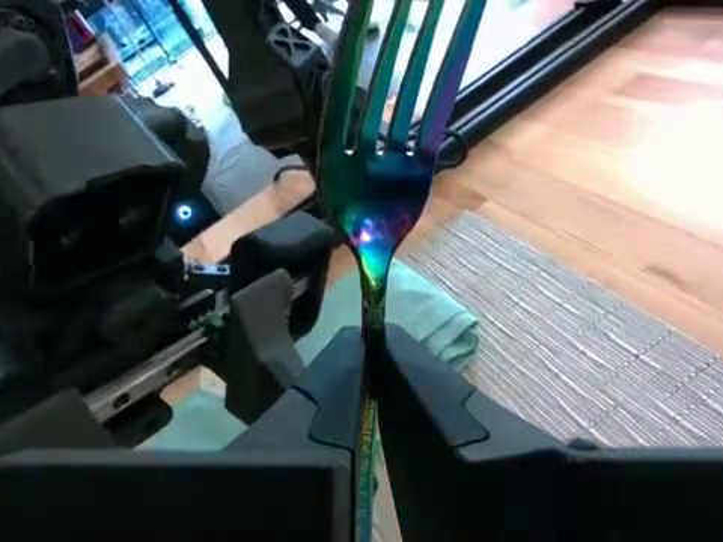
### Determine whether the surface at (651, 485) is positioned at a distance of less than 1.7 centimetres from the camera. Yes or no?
no

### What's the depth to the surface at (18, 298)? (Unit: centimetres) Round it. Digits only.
13

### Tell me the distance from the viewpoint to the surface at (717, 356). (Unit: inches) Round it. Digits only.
10

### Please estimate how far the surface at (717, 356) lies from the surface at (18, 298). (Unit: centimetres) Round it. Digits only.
31

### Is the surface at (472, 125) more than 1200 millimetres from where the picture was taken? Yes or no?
no

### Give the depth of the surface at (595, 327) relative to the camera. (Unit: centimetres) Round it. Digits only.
30

